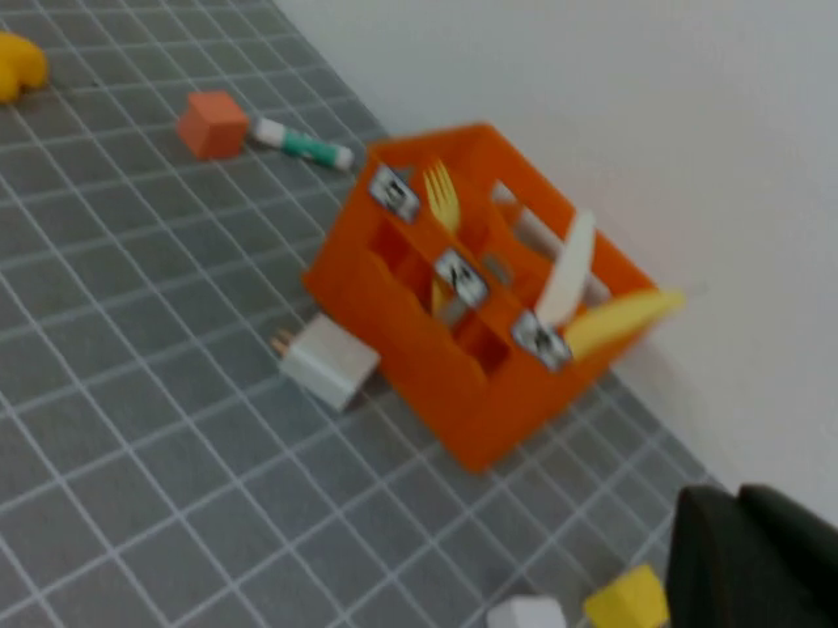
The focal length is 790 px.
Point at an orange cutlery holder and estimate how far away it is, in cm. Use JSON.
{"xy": [481, 391], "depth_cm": 48.0}
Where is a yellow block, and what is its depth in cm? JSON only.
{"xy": [633, 602], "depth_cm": 48.9}
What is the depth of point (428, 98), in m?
0.679
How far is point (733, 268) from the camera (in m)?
0.576
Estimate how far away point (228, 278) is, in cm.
51.3
